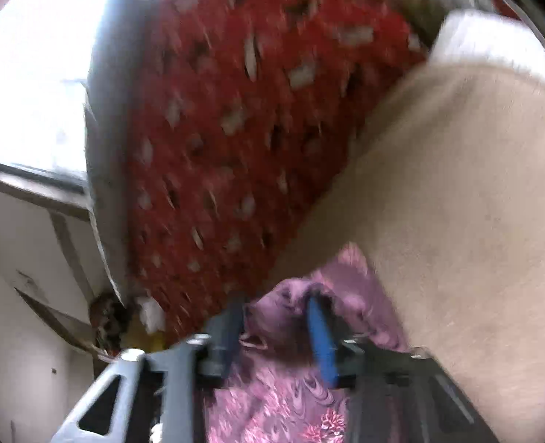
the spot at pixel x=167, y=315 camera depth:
568 millimeters.
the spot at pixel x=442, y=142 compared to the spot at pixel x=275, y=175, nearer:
The spot at pixel x=442, y=142.
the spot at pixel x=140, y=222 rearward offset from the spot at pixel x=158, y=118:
105 millimeters.
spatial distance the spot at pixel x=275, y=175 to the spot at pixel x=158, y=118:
167 millimeters.
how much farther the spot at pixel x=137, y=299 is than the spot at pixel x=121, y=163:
656 millimeters.
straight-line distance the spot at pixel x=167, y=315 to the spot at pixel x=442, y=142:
701 millimeters.
